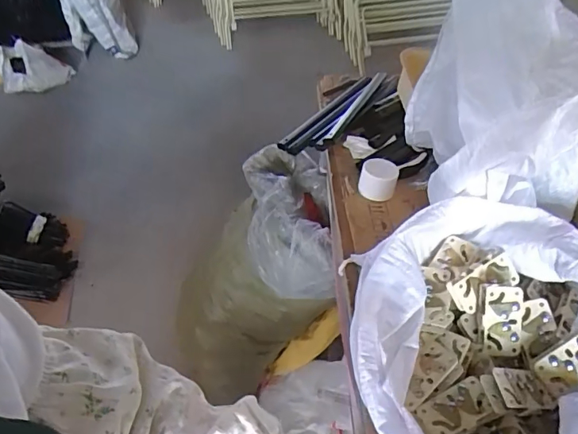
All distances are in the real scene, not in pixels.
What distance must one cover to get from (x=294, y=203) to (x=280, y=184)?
0.254 feet

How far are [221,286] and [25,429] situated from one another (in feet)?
3.67

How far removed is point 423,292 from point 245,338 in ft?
2.98

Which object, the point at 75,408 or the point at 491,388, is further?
the point at 491,388

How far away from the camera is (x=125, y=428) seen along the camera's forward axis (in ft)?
1.12

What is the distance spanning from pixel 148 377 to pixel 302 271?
32.36 inches

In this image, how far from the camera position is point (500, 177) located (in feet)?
1.89

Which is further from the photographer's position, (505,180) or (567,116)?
(505,180)

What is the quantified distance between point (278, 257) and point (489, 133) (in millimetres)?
750

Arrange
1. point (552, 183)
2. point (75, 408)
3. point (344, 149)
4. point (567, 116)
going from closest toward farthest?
point (75, 408)
point (567, 116)
point (552, 183)
point (344, 149)

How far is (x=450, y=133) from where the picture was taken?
0.87 m

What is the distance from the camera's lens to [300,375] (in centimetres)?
143.5

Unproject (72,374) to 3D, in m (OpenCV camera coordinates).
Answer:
(-0.140, 0.102, 0.311)

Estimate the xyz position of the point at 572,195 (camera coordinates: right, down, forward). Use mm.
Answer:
(398, -29, 675)

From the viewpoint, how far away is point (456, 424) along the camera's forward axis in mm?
493

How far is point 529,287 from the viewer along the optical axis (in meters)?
0.59

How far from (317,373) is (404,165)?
74.5 cm

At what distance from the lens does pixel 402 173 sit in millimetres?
919

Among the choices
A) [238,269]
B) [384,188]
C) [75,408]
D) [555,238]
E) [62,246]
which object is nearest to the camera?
[75,408]

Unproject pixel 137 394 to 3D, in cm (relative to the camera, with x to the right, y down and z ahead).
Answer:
(-10.8, 12.7, 34.4)

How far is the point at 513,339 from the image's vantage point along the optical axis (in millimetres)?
543

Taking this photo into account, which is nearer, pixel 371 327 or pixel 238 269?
pixel 371 327

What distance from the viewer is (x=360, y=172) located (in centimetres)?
86.3
